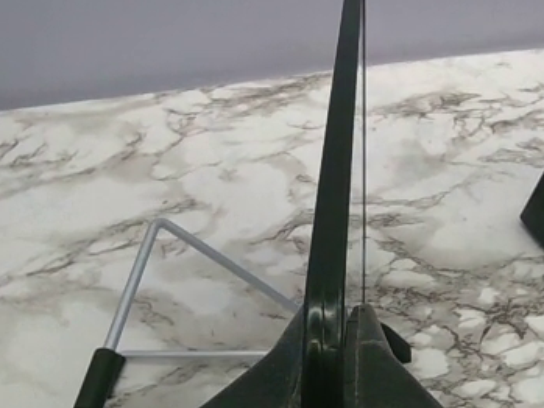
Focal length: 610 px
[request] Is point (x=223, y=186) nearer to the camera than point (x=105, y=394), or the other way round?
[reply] Point (x=105, y=394)
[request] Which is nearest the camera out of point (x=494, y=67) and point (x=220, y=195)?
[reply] Point (x=220, y=195)
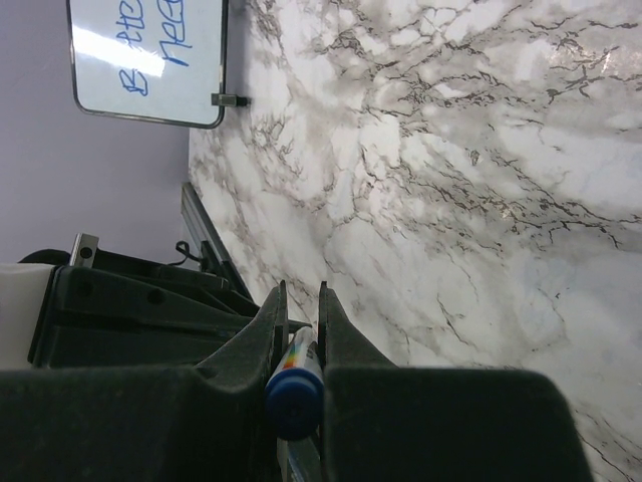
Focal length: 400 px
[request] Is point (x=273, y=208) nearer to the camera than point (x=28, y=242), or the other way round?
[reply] Point (x=273, y=208)
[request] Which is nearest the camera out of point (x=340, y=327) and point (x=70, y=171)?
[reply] Point (x=340, y=327)
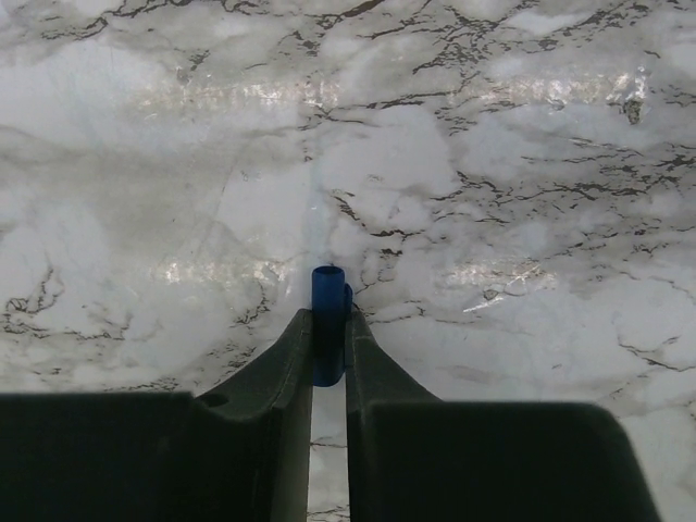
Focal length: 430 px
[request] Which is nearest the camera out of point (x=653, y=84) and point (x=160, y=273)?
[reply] Point (x=653, y=84)
